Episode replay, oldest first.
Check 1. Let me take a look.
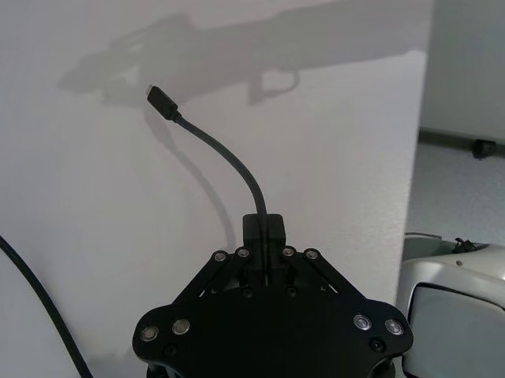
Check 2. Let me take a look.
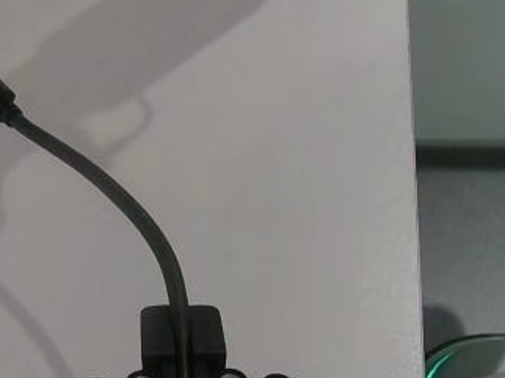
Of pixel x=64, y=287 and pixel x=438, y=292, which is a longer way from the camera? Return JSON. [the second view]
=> {"answer": "pixel x=438, y=292"}
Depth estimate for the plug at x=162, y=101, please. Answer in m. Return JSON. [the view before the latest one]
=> {"answer_m": 0.208}
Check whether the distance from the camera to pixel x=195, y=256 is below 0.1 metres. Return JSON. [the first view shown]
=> {"answer": false}
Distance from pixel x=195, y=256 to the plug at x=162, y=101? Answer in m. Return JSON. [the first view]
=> {"answer_m": 0.105}
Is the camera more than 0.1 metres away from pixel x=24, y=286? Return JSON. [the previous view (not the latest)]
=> {"answer": true}
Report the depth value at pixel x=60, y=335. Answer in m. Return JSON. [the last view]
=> {"answer_m": 0.243}
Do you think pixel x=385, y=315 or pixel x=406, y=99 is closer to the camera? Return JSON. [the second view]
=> {"answer": "pixel x=385, y=315"}
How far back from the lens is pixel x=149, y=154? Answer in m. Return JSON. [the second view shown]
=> {"answer_m": 0.285}
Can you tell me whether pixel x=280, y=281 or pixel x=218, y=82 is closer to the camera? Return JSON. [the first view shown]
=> {"answer": "pixel x=280, y=281"}
